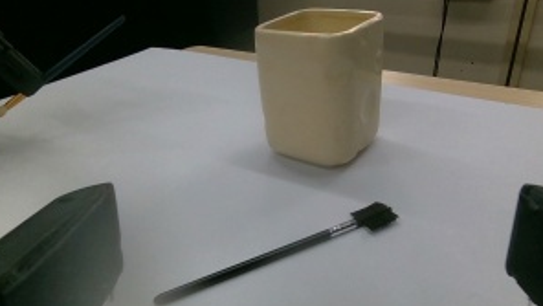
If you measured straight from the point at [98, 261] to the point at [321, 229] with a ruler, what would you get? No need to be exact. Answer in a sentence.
It's about 8 in.
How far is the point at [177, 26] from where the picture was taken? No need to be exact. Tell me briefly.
Close to 49 in.
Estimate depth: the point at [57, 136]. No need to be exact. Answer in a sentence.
I'd say 17 in.
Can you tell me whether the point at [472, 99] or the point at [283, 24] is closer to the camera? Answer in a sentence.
The point at [283, 24] is closer to the camera.
